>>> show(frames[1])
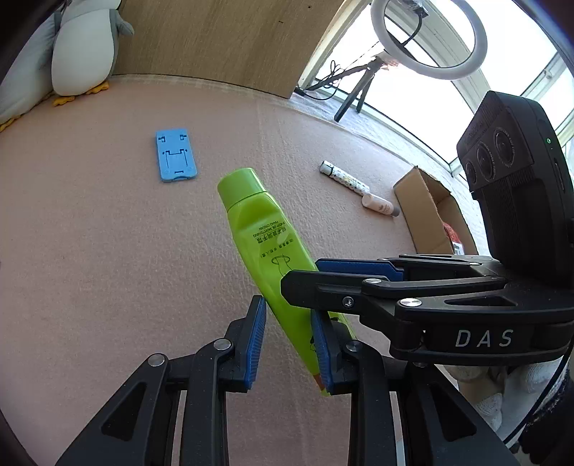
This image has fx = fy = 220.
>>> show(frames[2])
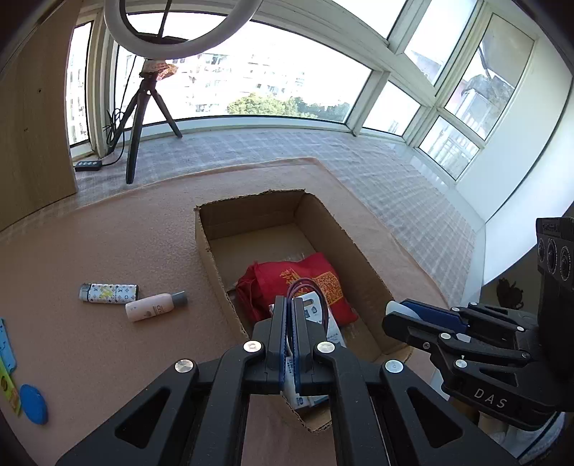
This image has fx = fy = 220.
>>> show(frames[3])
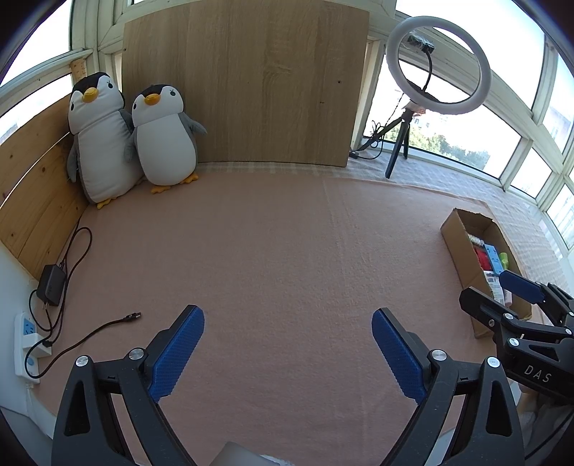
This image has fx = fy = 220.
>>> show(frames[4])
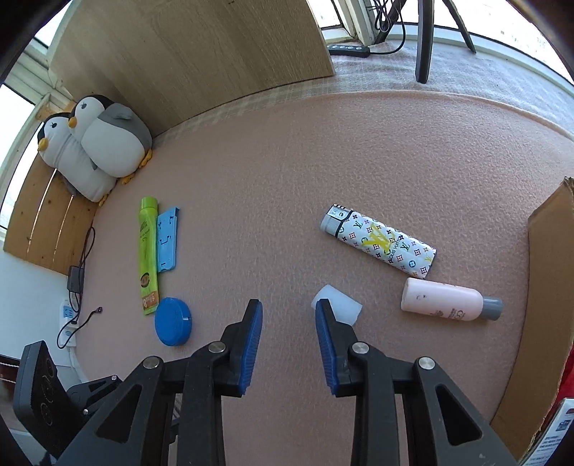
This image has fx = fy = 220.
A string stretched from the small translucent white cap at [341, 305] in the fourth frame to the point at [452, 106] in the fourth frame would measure 9.1 inches.
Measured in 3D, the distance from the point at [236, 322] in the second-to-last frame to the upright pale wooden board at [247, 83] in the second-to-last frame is 17.7 inches.
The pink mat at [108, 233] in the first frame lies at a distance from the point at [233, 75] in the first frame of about 14.0 inches.
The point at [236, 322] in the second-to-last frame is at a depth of 10.3 inches.
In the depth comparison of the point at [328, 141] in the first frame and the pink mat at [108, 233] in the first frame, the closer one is the pink mat at [108, 233] in the first frame.
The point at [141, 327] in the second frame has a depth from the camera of 7.5 inches.
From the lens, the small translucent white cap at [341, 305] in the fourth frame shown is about 5.5 inches away.
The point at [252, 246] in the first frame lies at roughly 4.9 inches from the camera.
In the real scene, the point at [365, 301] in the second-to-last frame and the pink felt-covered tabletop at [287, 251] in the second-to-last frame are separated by 5.4 inches, point to point.
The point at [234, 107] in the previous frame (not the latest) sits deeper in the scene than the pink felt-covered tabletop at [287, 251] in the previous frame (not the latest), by 2.5 inches.
